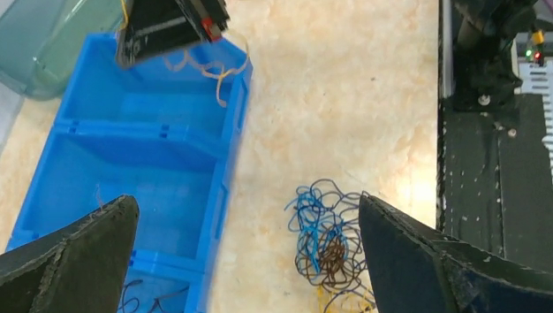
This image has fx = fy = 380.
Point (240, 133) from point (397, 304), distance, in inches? 17.3
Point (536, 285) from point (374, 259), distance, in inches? 2.5
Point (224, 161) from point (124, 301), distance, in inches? 9.2
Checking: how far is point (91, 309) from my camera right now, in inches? 4.0
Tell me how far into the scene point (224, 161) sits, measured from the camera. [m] 0.489
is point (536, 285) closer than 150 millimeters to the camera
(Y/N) Y
